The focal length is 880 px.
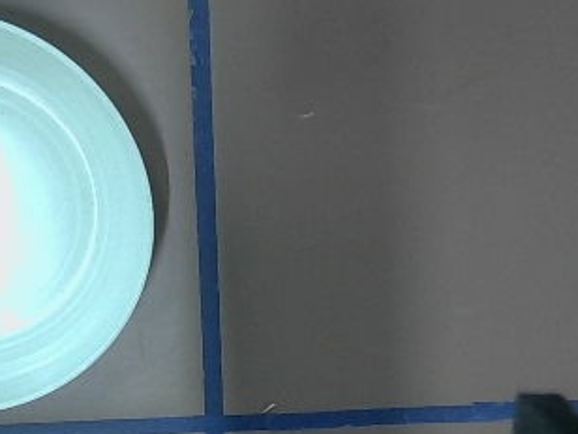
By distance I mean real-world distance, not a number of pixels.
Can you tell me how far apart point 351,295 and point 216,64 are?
0.448 feet

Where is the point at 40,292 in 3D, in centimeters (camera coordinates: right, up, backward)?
(-12.5, -3.8, -43.1)

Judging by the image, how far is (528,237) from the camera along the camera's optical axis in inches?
18.08

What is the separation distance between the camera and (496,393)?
480 millimetres

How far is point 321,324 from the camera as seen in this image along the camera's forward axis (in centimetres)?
46.0

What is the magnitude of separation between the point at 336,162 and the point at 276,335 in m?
0.10

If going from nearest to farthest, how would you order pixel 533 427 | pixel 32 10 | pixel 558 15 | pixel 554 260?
pixel 533 427
pixel 32 10
pixel 558 15
pixel 554 260

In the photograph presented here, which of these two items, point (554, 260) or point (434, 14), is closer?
point (434, 14)

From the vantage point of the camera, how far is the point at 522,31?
1.417 feet

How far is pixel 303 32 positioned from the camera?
1.381 feet

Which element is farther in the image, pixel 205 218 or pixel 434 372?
pixel 434 372

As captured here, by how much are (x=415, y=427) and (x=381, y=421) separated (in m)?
0.02

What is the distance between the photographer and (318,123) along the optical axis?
1.420ft

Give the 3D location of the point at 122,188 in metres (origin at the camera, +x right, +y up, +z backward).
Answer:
(-0.079, 0.013, -0.415)

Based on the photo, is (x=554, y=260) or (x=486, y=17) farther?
(x=554, y=260)

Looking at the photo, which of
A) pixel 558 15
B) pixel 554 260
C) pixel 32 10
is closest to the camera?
pixel 32 10

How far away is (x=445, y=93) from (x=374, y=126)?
3.7cm

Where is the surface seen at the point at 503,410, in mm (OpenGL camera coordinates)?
(113, -102, -483)

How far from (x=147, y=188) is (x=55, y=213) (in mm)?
51

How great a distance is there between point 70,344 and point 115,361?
0.107ft

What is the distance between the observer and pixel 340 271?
0.45 m

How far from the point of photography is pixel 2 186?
0.42 meters

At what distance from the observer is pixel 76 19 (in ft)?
1.34
